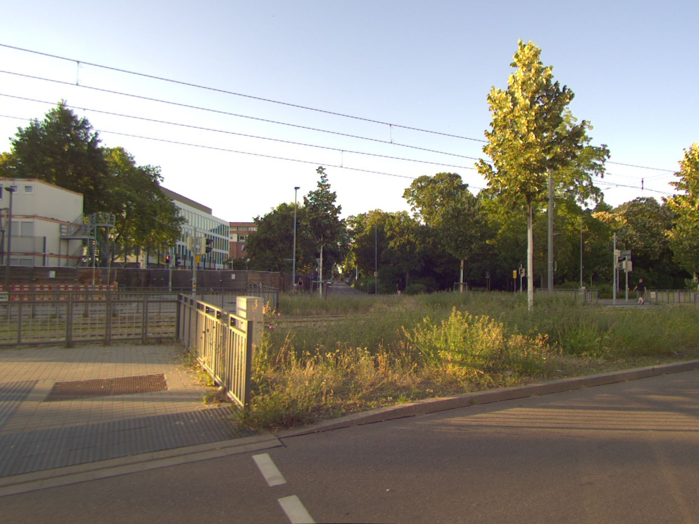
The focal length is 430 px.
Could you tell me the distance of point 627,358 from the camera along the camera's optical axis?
277 inches

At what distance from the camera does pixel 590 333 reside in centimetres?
783

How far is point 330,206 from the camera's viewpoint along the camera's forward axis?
19.8 m

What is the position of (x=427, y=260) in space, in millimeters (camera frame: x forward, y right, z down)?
(57858, 10477, -124)

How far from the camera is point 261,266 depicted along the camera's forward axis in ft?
137

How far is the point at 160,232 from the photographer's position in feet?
216

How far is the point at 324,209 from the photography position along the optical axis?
65.6 feet

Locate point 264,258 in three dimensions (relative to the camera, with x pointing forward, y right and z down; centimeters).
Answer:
(4161, -827, -31)

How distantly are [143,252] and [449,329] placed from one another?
269 feet

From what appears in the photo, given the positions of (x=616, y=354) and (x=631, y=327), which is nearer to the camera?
(x=616, y=354)

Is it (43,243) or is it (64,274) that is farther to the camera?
(43,243)

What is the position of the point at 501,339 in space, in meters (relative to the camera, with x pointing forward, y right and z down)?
(6.74, 2.38, 1.16)

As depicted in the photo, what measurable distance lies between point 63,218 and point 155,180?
22.6 meters

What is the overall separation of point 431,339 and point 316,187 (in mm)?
15833

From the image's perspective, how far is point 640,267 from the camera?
5505 centimetres

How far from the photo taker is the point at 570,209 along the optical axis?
50.1 metres

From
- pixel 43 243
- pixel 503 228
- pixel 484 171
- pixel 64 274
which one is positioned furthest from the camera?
pixel 503 228

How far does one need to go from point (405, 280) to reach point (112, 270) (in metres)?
34.2

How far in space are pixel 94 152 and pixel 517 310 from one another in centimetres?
5000

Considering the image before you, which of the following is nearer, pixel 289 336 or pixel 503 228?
pixel 289 336

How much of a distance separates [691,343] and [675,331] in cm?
86

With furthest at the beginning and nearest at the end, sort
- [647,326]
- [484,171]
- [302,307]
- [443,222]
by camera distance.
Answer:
[443,222], [302,307], [484,171], [647,326]

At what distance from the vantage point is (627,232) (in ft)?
171
